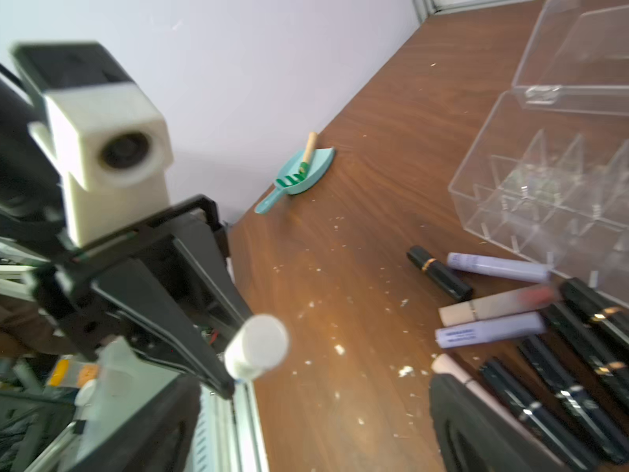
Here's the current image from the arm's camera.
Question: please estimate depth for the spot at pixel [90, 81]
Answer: approx. 9.8 cm

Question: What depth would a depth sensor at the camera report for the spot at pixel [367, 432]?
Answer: approx. 27.2 cm

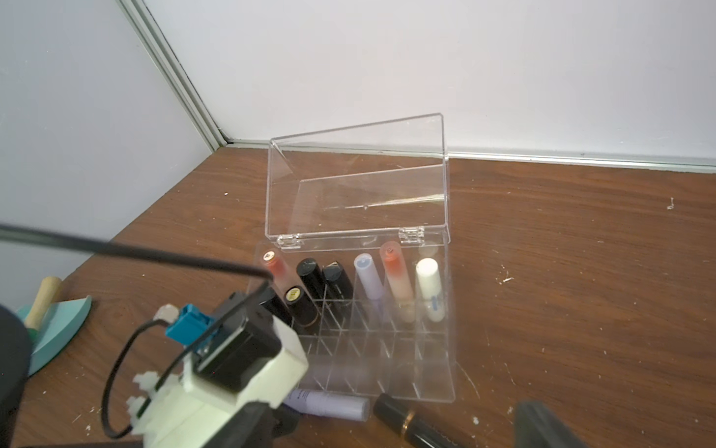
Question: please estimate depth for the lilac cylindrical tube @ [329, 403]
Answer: approx. 28.8 cm

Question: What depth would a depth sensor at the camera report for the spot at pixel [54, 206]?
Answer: approx. 58.3 cm

